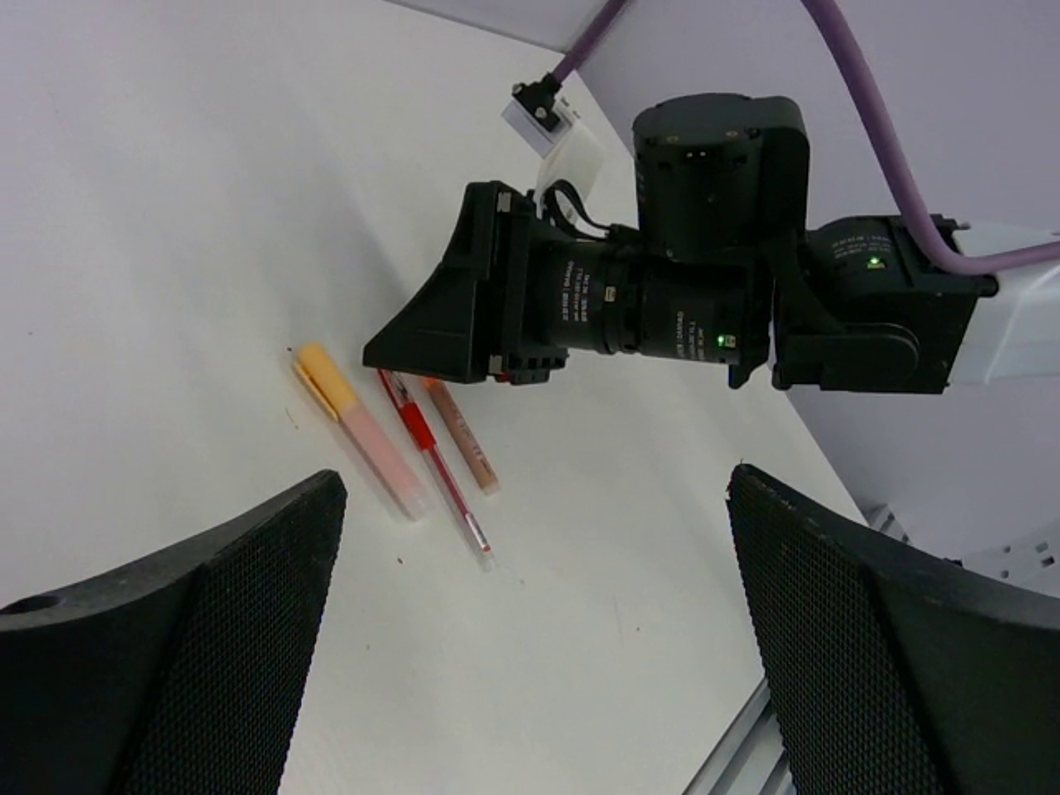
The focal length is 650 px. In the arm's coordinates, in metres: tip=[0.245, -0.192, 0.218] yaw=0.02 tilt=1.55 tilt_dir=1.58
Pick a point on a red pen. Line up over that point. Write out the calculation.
Red pen: pixel (395, 388)
Going straight down, the gripper lands at: (257, 685)
Offset right in the image: about 0.036 m
Offset up in the image: about 0.182 m
Image right, in the arm's axes = (cos(yaw), sin(yaw)) = (cos(0.02), sin(0.02)) = (1.000, 0.020)
Image up, in the arm's axes = (-sin(yaw), cos(yaw)) = (-0.020, 1.000)
Move = offset right * image right + offset up * image up = 0.036 * (1.000, 0.020) + 0.182 * (-0.020, 1.000) = (0.032, 0.183) m
Target = tip + move = (0.245, -0.192) + (0.032, 0.183) = (0.277, -0.009) m
Distance to move = sqrt(0.032^2 + 0.183^2) = 0.186 m
Lined up before the move (within 0.02 m)? 0.186 >= 0.02, so no
